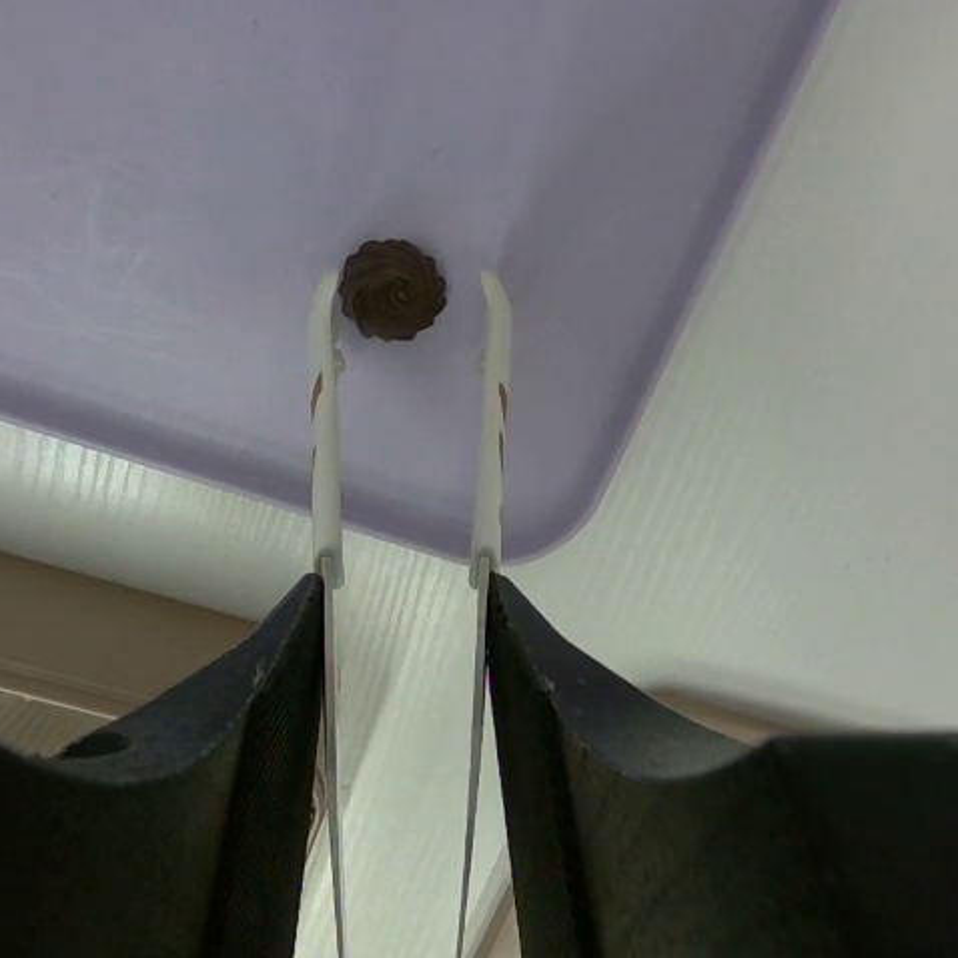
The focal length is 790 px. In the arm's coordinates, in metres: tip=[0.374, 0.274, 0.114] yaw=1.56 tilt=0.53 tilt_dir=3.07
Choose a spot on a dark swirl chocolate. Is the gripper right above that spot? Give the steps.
Dark swirl chocolate: pixel (391, 291)
Where the gripper would land: (394, 438)
Gap right in the picture ≈ -0.001 m
Gap up in the picture ≈ 0.047 m
Picture right, in the arm's axes = (cos(yaw), sin(yaw)) = (cos(1.56), sin(1.56)) = (0.011, 1.000)
Picture up, in the arm's axes = (-sin(yaw), cos(yaw)) = (-1.000, 0.011)
Move = gap right * picture right + gap up * picture up = -0.001 * (0.011, 1.000) + 0.047 * (-1.000, 0.011) = (-0.047, 0.000) m
Goal = tip + move = (0.374, 0.274) + (-0.047, 0.000) = (0.327, 0.274) m
Length of the move = sqrt((-0.047)^2 + 0.000^2) = 0.047 m
Lined up (within 0.02 m)? 0.047 >= 0.02, so no
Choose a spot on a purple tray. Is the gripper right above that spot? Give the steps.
Purple tray: pixel (117, 217)
Where the gripper would land: (394, 438)
Gap right in the picture ≈ -0.077 m
Gap up in the picture ≈ 0.067 m
Picture right, in the arm's axes = (cos(yaw), sin(yaw)) = (cos(1.56), sin(1.56)) = (0.011, 1.000)
Picture up, in the arm's axes = (-sin(yaw), cos(yaw)) = (-1.000, 0.011)
Move = gap right * picture right + gap up * picture up = -0.077 * (0.011, 1.000) + 0.067 * (-1.000, 0.011) = (-0.068, -0.076) m
Goal = tip + move = (0.374, 0.274) + (-0.068, -0.076) = (0.306, 0.198) m
Length of the move = sqrt((-0.068)^2 + (-0.076)^2) = 0.102 m
Lined up (within 0.02 m)? 0.102 >= 0.02, so no
